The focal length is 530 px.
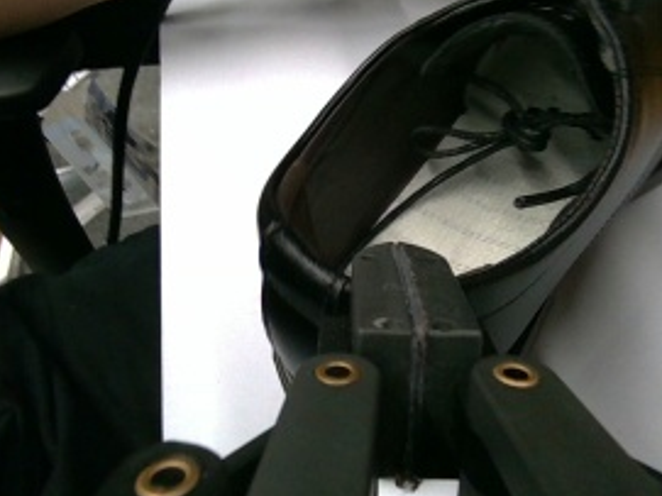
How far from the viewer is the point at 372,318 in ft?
0.270

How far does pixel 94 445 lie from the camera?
11.81 inches

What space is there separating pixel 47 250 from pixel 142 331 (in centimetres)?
19.6

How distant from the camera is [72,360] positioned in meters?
0.326

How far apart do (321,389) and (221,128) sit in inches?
10.10

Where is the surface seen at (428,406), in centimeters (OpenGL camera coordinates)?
(1.5, -2.4, -8.0)

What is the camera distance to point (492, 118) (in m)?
0.228

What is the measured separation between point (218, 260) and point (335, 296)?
14.1cm

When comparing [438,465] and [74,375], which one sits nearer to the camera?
[438,465]

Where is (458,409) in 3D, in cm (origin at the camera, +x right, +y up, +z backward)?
(1.9, -2.4, -7.8)

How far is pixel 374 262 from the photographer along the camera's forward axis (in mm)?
107

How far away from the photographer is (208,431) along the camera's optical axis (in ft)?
0.665

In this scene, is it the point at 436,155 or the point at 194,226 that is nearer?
the point at 436,155

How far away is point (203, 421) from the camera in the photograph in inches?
8.07

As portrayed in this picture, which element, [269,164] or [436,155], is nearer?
[436,155]

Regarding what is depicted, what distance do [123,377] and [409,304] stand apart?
284 mm

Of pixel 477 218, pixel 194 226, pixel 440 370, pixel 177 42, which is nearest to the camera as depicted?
pixel 440 370

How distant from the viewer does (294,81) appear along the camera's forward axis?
1.023ft

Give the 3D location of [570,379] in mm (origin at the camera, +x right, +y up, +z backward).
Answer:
(84, -47, -185)

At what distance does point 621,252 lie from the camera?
208 millimetres

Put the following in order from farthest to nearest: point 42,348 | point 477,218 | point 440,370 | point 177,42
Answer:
point 177,42, point 42,348, point 477,218, point 440,370

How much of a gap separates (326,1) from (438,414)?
336mm

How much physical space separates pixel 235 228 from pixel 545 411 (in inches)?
8.25
